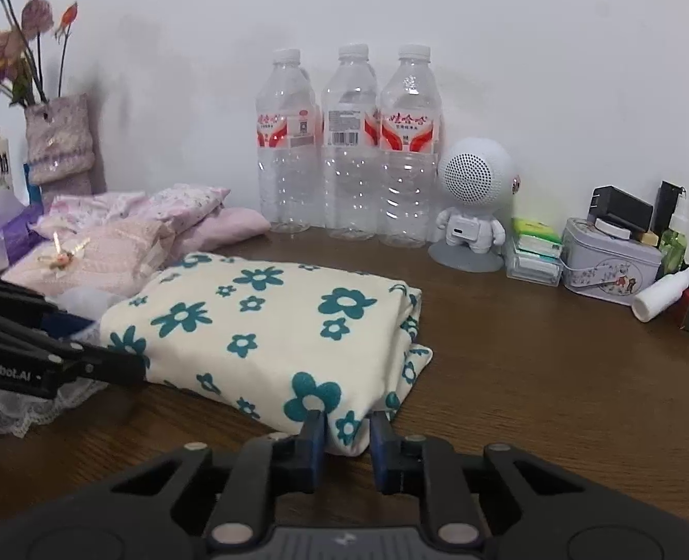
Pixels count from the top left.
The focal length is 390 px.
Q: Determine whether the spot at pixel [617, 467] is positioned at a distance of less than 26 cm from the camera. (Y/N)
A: Y
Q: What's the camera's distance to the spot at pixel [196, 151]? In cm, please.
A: 50.5 cm
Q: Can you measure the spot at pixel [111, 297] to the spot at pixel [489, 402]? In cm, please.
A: 25.3 cm
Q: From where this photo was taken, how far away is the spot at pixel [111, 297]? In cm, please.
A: 23.5 cm
